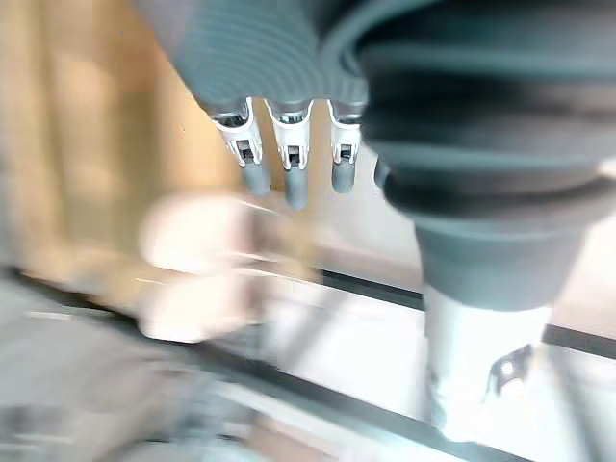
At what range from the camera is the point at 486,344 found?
0.211 ft

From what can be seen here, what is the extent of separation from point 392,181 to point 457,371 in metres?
0.051

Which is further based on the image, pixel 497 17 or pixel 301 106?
pixel 301 106

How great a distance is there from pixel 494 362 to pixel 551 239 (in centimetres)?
3.5

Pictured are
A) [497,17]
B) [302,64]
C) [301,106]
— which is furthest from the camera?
[301,106]

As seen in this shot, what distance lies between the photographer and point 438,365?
0.074 m

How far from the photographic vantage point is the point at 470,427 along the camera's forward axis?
86mm

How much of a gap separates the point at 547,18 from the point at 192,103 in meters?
0.342

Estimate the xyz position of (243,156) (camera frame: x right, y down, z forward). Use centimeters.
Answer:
(-3.6, -4.0, 14.1)

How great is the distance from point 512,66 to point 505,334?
5.0 centimetres

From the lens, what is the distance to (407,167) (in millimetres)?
52

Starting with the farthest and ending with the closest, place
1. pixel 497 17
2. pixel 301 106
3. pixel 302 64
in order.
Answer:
1. pixel 301 106
2. pixel 302 64
3. pixel 497 17

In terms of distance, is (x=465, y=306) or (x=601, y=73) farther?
(x=465, y=306)

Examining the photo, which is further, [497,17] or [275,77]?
[275,77]

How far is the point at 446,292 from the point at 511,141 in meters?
0.033

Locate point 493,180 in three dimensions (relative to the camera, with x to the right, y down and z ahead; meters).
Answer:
(0.027, -0.009, 0.045)

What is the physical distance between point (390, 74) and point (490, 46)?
0.046 ft

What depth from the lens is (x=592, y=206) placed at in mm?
43

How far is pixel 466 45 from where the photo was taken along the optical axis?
0.038 meters

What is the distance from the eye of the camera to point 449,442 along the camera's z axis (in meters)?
0.272

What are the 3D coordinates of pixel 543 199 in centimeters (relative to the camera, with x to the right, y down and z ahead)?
(3.4, -0.6, 4.4)

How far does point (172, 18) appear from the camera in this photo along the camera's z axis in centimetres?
5.3

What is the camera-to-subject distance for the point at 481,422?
0.083m
